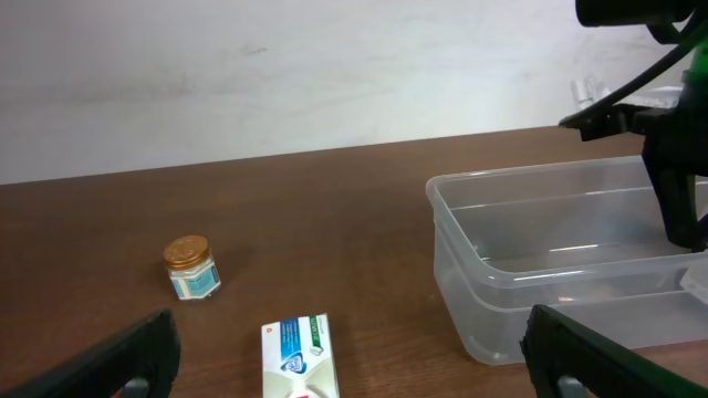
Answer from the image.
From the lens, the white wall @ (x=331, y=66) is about 572 millimeters away.
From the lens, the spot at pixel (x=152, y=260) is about 393 millimeters away.
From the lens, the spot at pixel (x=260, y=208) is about 474 millimeters away.
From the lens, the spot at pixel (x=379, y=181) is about 520 millimeters away.
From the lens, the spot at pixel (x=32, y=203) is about 519 millimeters away.
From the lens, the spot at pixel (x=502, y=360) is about 256 millimeters away.
